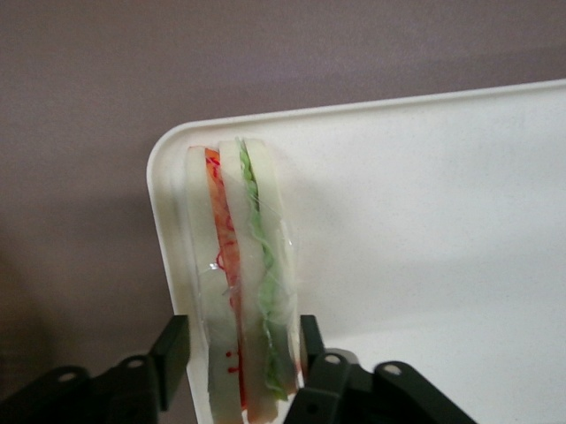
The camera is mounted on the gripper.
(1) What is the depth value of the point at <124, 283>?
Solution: I'd estimate 239 millimeters.
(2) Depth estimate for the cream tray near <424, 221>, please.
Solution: Its depth is about 222 millimeters.
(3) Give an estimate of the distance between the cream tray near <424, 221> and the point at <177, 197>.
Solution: That's roughly 160 millimeters.
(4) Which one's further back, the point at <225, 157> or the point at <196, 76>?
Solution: The point at <196, 76> lies farther out.
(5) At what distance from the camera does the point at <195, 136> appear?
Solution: The point at <195, 136> sits about 209 millimeters away.
